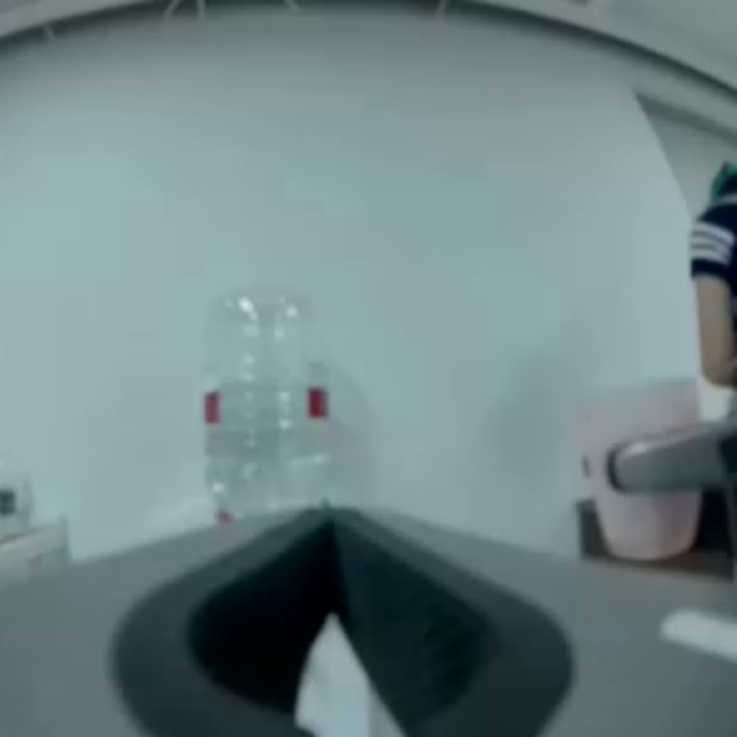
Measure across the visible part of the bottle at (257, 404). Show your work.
True size: about 22.5 cm
Endpoints: (203, 407), (329, 401)
Size in pixels = sqrt((329 - 203)^2 + (407 - 401)^2) = 126 px
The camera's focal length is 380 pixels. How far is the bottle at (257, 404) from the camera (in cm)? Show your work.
Depth = focal length * true size / size in pixels = 380 * 22.5 / 126 = 67.9 cm
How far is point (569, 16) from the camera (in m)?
1.407
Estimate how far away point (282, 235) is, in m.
1.076
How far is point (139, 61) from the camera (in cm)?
128.2
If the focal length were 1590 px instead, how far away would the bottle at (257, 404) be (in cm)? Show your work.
Depth = focal length * true size / size in pixels = 1590 * 22.5 / 126 = 283.9 cm
